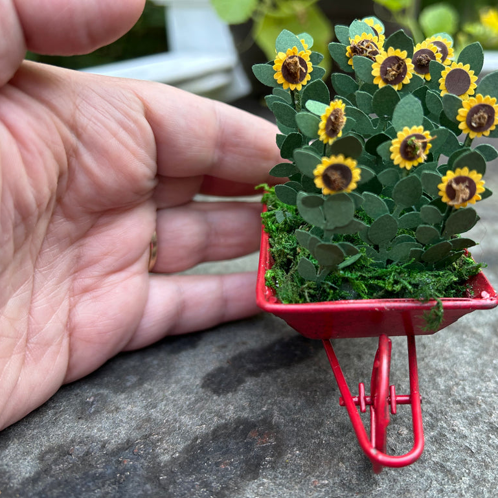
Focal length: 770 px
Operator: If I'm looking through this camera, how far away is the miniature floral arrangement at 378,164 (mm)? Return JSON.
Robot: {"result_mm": 197}
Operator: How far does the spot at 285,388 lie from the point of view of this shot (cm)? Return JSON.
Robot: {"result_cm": 21.2}
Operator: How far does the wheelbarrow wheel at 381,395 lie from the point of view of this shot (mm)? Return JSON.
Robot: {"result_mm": 172}
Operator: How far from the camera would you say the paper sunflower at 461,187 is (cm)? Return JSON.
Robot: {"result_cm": 17.3}
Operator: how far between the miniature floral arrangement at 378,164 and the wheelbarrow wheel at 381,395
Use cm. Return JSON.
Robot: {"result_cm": 6.0}
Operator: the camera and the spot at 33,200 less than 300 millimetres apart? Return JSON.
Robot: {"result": true}
